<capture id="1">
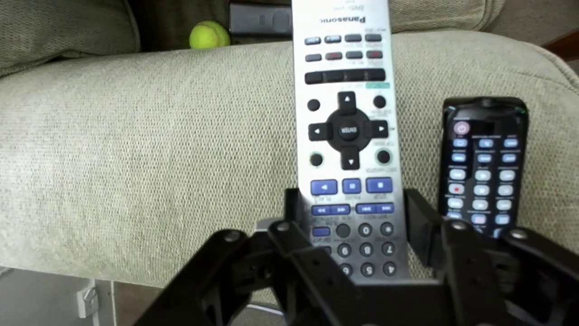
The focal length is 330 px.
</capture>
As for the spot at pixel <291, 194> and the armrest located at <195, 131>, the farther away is the armrest located at <195, 131>.
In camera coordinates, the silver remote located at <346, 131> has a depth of 16.9 centimeters.
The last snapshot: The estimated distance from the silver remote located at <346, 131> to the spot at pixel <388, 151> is 2.4 centimeters.
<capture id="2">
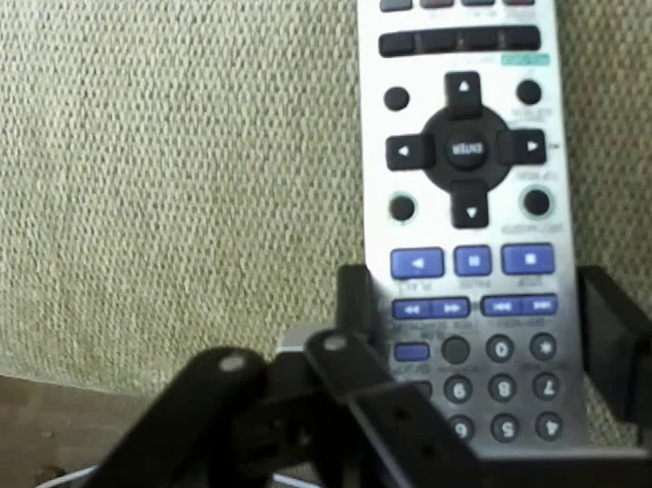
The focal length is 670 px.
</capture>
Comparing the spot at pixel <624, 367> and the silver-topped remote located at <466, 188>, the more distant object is the silver-topped remote located at <466, 188>.
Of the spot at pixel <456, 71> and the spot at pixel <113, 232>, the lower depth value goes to the spot at pixel <456, 71>.
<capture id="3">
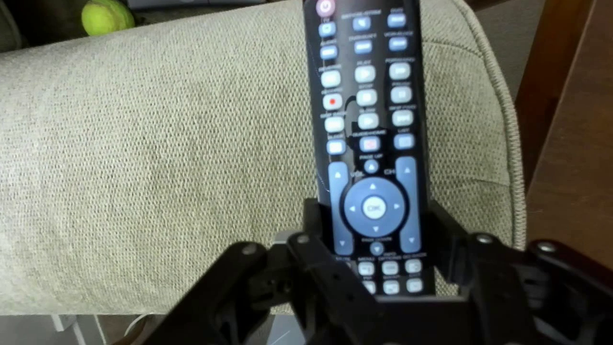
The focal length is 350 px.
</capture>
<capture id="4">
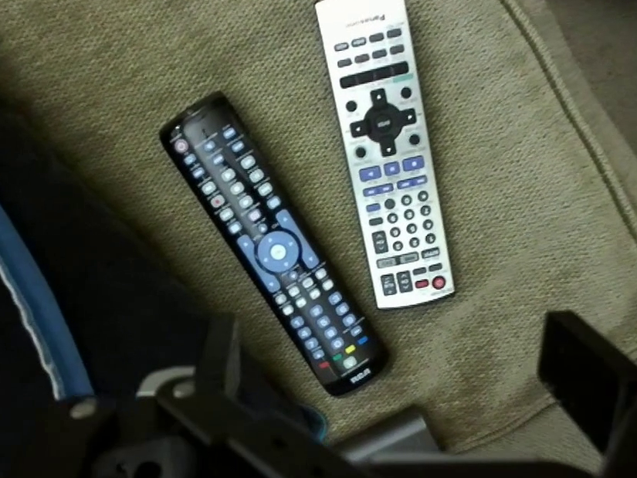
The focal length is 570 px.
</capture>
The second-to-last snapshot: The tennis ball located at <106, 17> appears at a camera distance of 46.2 centimeters.
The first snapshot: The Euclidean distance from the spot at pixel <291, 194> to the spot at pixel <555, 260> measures 9.7 centimeters.
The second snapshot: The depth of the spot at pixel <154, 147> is 22.3 centimeters.
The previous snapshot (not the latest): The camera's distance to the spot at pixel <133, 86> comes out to 27.2 centimeters.
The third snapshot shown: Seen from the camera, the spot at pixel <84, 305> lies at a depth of 32.1 centimeters.
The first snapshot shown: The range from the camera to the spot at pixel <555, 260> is 10.2 centimeters.
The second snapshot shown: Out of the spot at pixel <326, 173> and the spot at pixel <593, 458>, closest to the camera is the spot at pixel <593, 458>.
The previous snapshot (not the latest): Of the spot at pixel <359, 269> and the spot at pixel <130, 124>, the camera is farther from the spot at pixel <130, 124>.
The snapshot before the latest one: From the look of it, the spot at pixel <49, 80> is 29.7 centimeters from the camera.
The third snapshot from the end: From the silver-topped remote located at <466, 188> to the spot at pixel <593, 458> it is 8.4 centimeters.
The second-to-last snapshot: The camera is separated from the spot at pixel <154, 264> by 27.6 centimeters.
